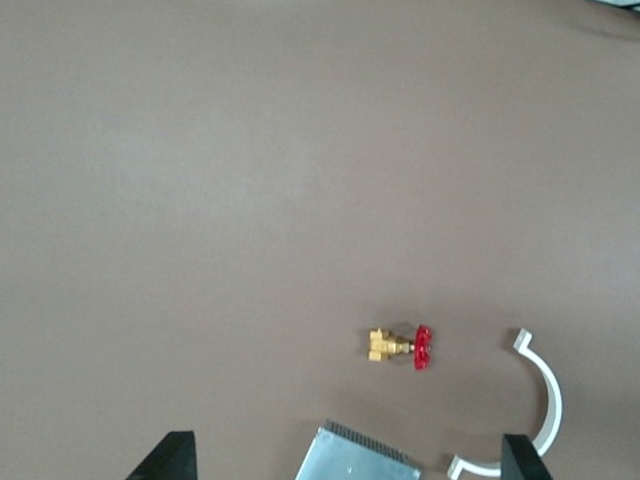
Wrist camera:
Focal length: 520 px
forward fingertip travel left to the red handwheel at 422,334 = 42.6 centimeters
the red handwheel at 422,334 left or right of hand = Right
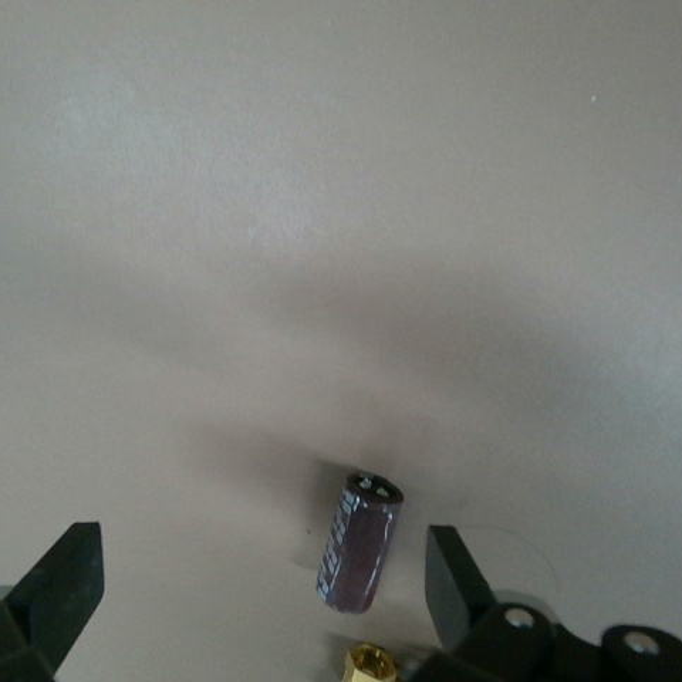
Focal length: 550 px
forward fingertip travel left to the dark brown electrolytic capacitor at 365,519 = 9.4 centimeters
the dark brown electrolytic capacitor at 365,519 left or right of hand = Right
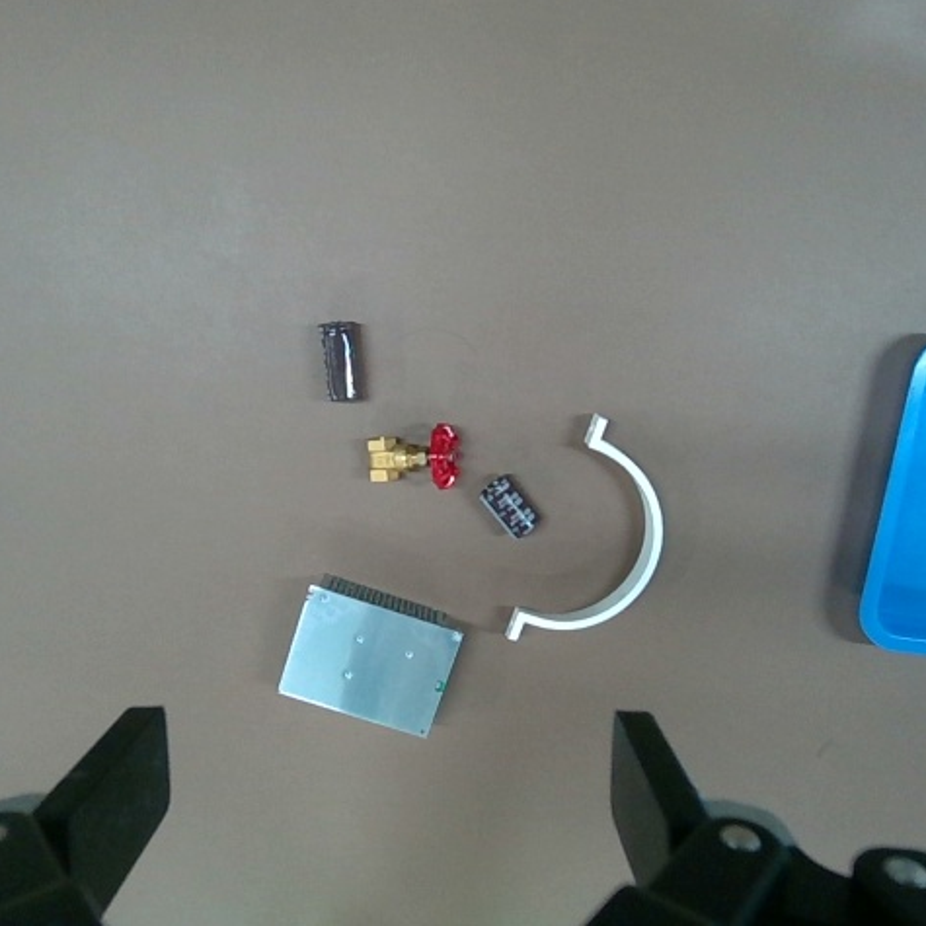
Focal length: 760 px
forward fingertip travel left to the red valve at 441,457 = 42.5 centimeters
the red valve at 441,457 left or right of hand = Right
